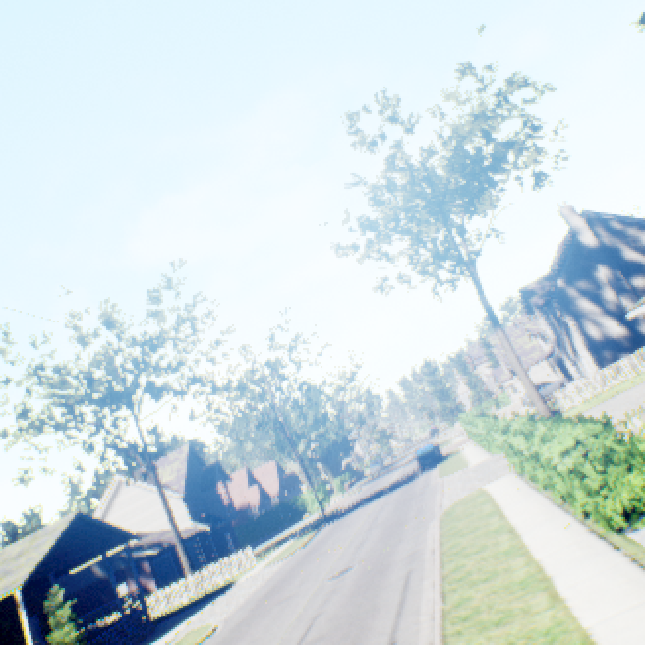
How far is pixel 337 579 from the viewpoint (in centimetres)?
2220

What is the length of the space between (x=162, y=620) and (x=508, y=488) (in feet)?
80.3

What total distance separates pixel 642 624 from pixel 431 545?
478 inches

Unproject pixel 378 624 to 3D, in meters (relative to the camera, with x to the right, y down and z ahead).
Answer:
(1.10, 5.97, 14.24)

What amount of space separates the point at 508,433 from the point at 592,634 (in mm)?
12111

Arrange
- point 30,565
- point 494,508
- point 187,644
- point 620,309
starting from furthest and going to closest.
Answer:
point 620,309
point 30,565
point 187,644
point 494,508

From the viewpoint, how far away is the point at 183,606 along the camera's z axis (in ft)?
131

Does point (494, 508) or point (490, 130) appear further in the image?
point (490, 130)

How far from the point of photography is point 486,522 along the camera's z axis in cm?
1840

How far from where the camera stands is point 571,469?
12328mm

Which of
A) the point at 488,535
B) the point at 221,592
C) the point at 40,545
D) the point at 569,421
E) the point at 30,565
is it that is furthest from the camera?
the point at 221,592

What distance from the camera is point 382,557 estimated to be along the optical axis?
866 inches

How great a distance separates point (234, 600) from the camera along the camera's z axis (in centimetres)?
2973

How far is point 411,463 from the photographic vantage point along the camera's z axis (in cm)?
7143

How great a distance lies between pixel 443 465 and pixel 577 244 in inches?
746

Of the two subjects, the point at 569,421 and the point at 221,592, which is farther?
the point at 221,592

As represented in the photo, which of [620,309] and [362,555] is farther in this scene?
[620,309]

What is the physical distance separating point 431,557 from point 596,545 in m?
7.17

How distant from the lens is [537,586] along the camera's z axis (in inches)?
436

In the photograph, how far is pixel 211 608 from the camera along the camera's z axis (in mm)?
31454

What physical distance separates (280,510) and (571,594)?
6445 centimetres

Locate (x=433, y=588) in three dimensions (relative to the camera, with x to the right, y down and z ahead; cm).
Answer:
(234, 551, 1486)

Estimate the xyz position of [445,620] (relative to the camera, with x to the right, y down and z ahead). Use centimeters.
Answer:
(204, 486, 1181)
